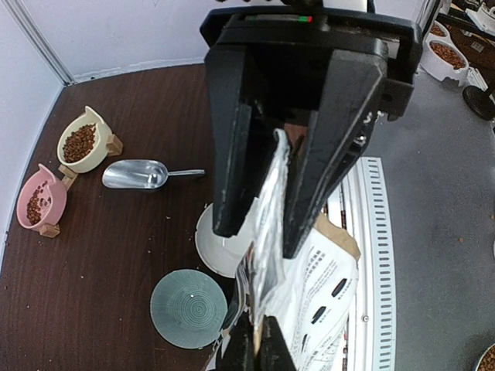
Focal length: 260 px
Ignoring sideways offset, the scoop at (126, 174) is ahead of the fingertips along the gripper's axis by 0.320 meters.
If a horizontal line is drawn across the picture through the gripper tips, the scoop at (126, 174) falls above it.
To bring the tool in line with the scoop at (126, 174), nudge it left.
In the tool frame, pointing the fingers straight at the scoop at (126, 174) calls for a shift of 0.222 meters left and 0.051 meters down.
